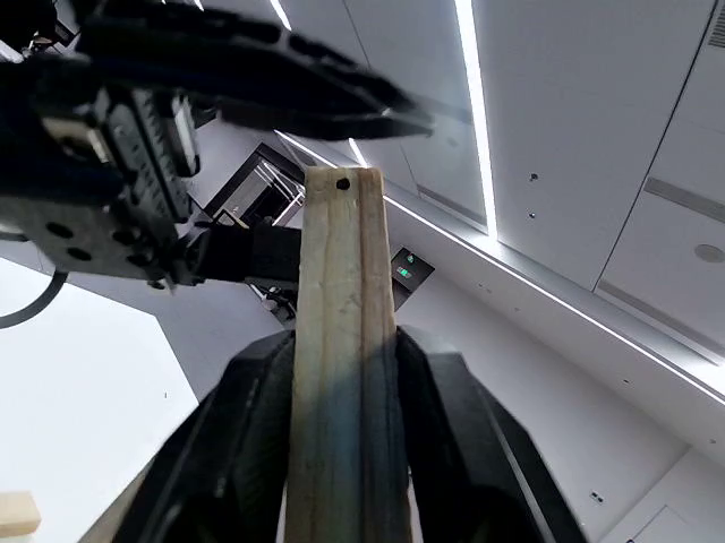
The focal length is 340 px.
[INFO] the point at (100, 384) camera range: 51.3 centimetres
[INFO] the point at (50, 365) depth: 47.5 centimetres
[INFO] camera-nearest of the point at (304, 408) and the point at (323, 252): the point at (304, 408)
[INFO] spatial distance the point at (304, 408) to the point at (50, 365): 57.2 centimetres
